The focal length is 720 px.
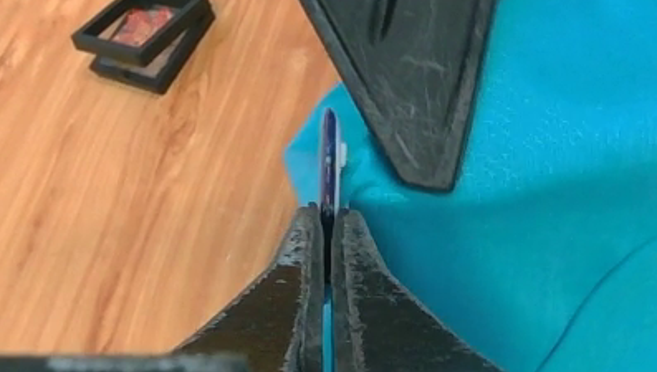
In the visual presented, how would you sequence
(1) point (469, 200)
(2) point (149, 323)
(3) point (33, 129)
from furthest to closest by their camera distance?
(3) point (33, 129) → (2) point (149, 323) → (1) point (469, 200)

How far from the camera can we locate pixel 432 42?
0.154 m

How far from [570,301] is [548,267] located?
1.6cm

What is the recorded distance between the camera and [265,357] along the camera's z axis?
0.077 metres

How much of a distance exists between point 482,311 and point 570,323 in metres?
0.028

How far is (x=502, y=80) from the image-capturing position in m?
0.160

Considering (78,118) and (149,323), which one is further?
(78,118)

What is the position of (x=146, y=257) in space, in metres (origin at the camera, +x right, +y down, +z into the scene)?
(-0.103, 0.040, 0.409)

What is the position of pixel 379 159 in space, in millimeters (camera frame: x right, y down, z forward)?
(11, -6, 159)

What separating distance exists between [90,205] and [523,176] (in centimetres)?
34.5

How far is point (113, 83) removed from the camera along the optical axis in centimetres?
49.2

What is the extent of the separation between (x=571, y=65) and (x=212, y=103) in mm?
312

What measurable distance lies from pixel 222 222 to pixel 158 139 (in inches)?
3.33

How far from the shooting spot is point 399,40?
0.155 m

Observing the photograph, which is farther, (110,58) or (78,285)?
(110,58)

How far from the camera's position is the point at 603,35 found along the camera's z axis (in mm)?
171

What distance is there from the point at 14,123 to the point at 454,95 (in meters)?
0.438

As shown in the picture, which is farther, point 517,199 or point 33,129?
point 33,129

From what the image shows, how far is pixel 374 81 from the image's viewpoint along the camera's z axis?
0.513 ft

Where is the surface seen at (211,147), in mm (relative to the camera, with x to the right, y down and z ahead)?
(-70, -23, 431)

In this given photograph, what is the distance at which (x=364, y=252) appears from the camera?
0.117 metres

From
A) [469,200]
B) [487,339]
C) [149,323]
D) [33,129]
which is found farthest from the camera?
[33,129]

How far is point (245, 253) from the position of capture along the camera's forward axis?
38.6 cm
